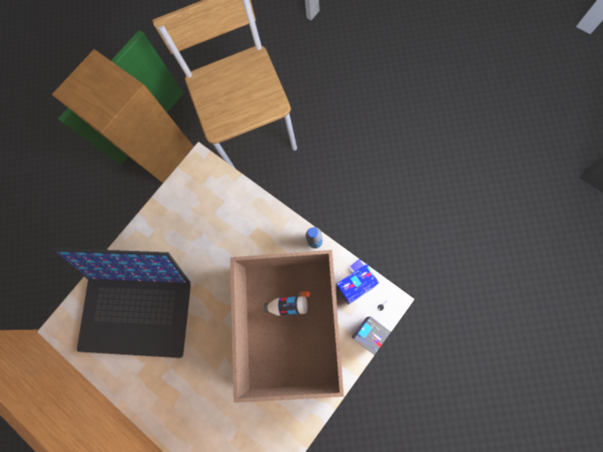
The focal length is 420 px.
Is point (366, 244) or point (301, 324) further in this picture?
point (366, 244)

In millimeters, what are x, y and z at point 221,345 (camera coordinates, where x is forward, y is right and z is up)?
(1352, -254, -382)

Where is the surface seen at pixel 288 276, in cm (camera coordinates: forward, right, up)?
(138.2, -4.3, -16.4)

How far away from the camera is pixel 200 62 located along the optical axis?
2.684 meters

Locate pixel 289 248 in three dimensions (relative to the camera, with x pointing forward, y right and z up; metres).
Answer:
(1.405, -0.039, -0.076)

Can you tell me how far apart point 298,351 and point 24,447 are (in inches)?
74.41

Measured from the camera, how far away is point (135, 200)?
250.7 centimetres

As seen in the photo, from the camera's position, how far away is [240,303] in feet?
4.217

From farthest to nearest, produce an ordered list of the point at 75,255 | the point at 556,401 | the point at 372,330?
the point at 556,401, the point at 75,255, the point at 372,330

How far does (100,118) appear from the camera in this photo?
185.7cm

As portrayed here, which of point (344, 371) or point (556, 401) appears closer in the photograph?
point (344, 371)

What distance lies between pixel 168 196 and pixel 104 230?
1219 mm

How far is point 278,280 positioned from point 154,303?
41.6 centimetres

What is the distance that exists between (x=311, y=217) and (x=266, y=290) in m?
1.065

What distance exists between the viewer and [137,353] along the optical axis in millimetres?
1355

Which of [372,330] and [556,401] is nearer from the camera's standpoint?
[372,330]

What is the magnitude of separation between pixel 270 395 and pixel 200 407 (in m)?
0.293

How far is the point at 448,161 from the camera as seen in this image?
2.405 meters

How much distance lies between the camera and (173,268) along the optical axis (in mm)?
1290

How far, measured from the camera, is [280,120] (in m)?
2.547

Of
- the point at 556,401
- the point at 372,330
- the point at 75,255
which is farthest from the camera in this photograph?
the point at 556,401

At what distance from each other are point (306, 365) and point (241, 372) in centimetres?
21.0

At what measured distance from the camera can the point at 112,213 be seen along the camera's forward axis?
2.499 meters
